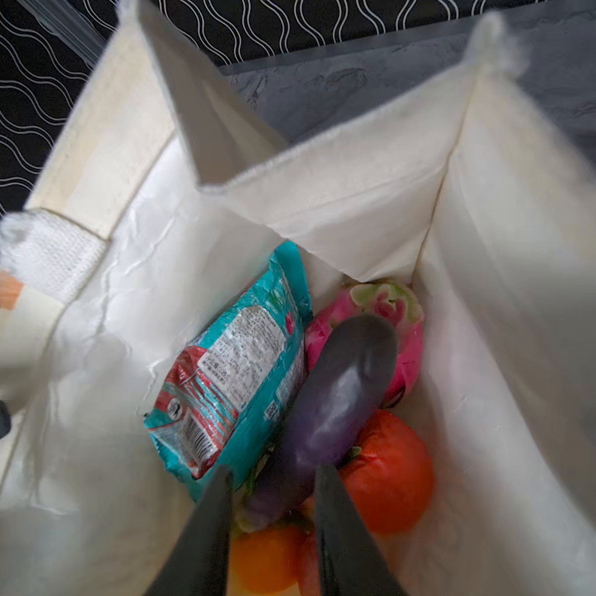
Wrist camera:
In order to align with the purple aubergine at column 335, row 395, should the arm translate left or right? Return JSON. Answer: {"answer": "right"}
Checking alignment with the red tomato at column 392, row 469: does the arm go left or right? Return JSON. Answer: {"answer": "right"}
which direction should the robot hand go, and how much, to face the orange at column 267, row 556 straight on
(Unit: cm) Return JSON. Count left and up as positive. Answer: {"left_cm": 0.3, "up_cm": -19.0}
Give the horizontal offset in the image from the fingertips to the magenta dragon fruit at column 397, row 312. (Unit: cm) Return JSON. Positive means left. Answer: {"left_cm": -9.2}
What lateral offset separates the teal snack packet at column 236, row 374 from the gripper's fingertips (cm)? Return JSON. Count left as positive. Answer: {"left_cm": 2.4}
